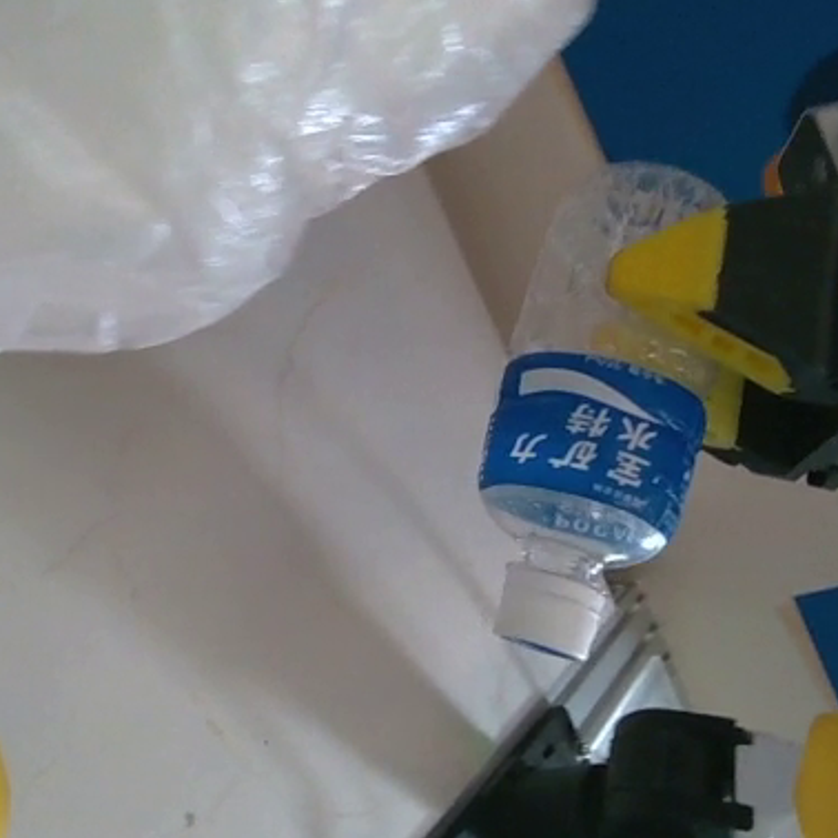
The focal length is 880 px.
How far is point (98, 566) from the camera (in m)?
0.388
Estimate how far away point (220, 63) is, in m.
0.112
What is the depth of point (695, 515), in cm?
76.5
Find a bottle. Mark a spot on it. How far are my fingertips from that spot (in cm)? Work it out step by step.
Where the fingertips would meet: at (399, 762), depth ~ 9.4 cm
Bottle: at (597, 422), depth ~ 25.8 cm
Ahead = object depth - fingertip depth = 25.8 - 9.4 = 16.4 cm
Right of the fingertips ~ 6.1 cm
Down from the fingertips ~ -3.9 cm
Total distance = sqrt(ahead**2 + right**2 + down**2) = sqrt(16.4**2 + 6.1**2 + (-3.9)**2) = 17.9 cm
